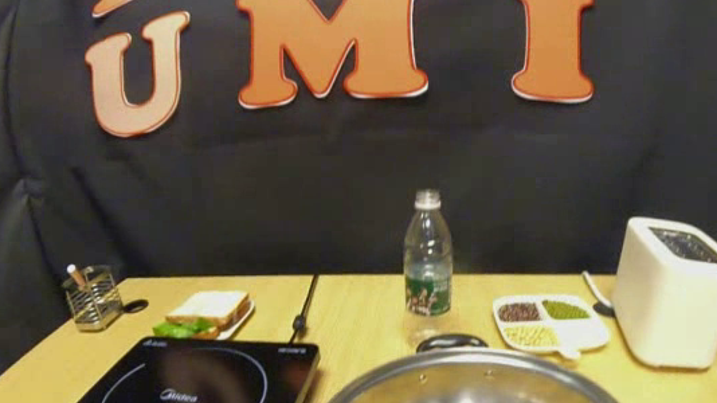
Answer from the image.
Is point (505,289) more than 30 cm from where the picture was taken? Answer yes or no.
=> Yes
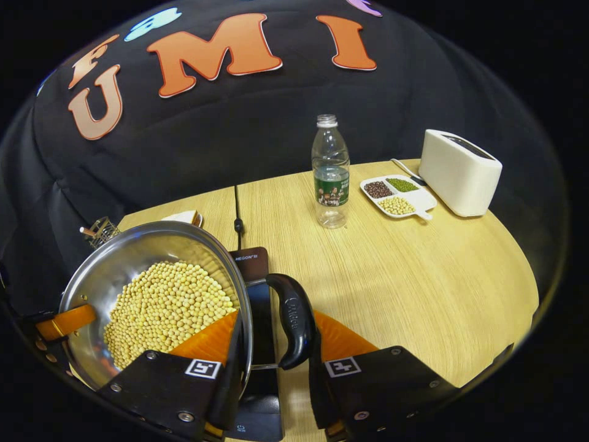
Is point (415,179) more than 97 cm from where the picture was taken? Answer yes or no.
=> No
